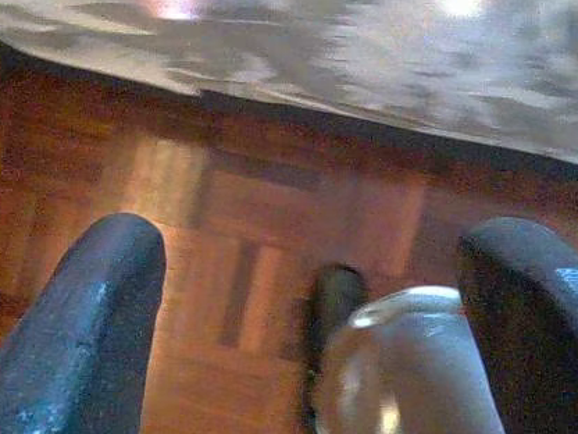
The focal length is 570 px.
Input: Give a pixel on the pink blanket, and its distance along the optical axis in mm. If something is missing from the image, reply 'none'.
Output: none
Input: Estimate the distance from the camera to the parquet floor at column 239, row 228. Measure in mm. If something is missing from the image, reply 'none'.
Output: 668 mm
